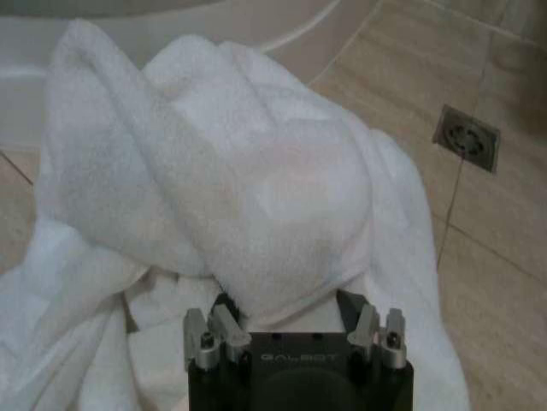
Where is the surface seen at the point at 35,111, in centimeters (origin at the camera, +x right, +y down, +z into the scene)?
(-29.3, -8.9, 33.2)

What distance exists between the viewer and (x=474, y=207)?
342mm

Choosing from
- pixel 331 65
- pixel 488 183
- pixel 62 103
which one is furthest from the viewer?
pixel 331 65

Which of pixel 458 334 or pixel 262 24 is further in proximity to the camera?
pixel 262 24

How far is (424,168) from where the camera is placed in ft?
1.206

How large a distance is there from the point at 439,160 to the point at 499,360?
0.196 meters

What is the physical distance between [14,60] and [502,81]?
71.1cm

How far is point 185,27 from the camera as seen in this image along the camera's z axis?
0.340 metres

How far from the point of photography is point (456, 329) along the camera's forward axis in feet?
0.877

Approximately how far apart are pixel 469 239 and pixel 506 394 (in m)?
0.124

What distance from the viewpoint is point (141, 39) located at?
1.076 ft

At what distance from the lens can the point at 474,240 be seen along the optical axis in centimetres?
31.9

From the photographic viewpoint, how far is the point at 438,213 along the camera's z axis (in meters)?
0.333

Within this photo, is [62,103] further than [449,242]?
No

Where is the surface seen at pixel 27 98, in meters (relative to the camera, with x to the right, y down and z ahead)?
(-0.296, -0.098, 0.325)

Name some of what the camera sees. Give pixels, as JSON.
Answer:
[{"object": "towel", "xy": [256, 189]}]

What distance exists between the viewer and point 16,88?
32.0 cm

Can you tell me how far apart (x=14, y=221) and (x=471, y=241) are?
50.6 centimetres
